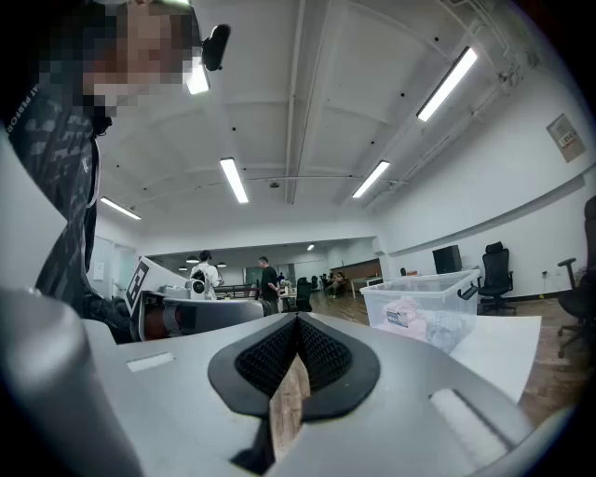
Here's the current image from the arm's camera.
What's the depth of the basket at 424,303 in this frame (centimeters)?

42.5 centimeters

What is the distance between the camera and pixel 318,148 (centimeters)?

242.1 centimeters

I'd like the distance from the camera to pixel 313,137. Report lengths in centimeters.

201.0 centimeters

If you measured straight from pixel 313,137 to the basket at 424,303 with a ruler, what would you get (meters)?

2.552 meters

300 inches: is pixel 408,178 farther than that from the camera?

no

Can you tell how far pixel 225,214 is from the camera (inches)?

149.3 inches

